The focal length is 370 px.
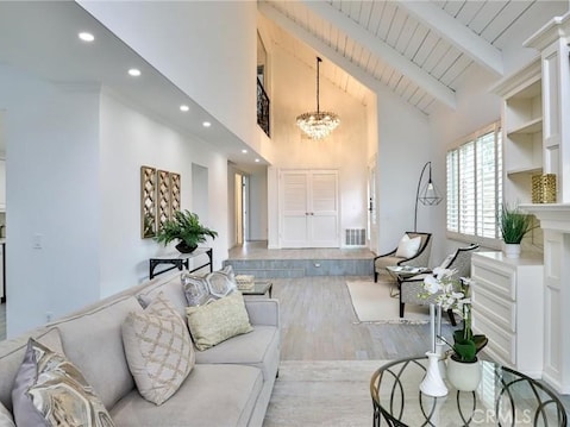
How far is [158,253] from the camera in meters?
4.76

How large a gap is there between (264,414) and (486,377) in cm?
129

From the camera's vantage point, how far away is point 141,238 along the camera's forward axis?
4.30 m

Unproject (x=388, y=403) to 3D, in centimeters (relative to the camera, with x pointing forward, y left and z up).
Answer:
(179, -51, -93)

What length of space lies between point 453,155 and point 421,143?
4.49ft

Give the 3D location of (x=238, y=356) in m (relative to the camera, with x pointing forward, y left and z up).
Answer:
(2.22, 0.27, -0.84)

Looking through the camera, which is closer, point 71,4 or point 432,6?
point 71,4

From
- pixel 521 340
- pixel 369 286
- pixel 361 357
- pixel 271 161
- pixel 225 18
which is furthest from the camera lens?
pixel 271 161

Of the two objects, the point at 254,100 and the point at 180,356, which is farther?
the point at 254,100

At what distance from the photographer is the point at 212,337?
235cm

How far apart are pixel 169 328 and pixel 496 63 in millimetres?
4426

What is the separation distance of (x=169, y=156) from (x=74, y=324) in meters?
3.78

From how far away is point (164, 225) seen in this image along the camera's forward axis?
4.75 meters

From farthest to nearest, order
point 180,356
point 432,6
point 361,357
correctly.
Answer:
1. point 432,6
2. point 361,357
3. point 180,356

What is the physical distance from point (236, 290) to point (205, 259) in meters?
4.00

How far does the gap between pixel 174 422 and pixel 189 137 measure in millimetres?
4865

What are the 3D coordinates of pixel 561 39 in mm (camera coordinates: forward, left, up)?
(2437, -1914, 1205)

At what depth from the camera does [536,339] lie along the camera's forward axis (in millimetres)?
2730

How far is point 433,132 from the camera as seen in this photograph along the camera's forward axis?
6.88 m

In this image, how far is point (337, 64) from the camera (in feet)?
24.3

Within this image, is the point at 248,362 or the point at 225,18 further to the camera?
the point at 225,18

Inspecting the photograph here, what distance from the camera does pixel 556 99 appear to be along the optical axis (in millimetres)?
2523

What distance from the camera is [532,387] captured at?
1797 mm
